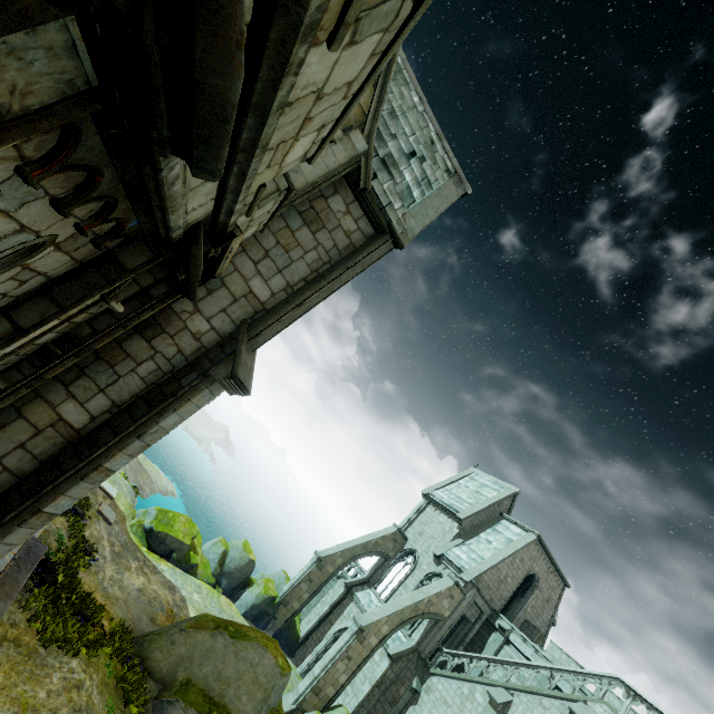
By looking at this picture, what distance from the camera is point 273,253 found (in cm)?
870

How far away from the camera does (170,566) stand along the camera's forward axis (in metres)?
20.1

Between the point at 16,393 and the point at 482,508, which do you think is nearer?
the point at 16,393

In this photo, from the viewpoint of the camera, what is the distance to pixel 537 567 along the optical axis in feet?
87.9

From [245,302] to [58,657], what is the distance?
11.3m

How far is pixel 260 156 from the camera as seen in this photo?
2.79 metres

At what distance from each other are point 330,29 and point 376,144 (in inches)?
359

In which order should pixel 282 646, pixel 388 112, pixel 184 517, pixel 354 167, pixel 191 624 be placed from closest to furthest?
pixel 354 167 < pixel 388 112 < pixel 191 624 < pixel 184 517 < pixel 282 646

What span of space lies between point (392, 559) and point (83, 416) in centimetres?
2790

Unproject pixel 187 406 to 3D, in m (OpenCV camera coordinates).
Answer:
(-3.69, 1.08, 7.79)

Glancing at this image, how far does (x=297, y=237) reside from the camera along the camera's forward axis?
8.92 meters

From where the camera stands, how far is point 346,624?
25.6m

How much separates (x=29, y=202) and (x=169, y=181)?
0.82 meters

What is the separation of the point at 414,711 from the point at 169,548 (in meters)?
16.9

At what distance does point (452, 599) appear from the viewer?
2308 cm

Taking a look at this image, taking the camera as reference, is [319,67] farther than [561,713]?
No

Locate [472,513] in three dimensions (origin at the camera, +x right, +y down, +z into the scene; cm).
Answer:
(906, 1230, 2802)

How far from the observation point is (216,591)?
2280 centimetres

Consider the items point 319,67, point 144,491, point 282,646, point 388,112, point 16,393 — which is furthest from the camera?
point 144,491

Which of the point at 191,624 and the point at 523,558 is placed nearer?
the point at 191,624

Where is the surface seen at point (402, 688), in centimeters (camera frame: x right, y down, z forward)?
(266, 1957, 2105)

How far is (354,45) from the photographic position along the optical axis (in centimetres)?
240

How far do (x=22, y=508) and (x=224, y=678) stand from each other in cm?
1147
